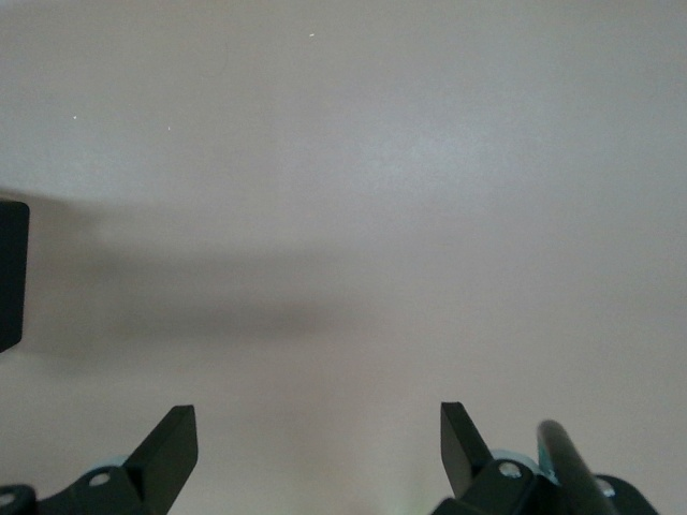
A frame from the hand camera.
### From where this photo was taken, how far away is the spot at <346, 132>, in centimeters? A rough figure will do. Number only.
60

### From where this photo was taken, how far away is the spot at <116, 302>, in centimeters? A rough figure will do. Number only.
64

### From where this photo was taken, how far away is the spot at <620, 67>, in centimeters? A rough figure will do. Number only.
57

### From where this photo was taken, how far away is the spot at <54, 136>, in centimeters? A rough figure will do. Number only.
61

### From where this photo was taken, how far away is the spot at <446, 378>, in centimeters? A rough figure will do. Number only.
65

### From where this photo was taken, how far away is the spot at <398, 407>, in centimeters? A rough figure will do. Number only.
66

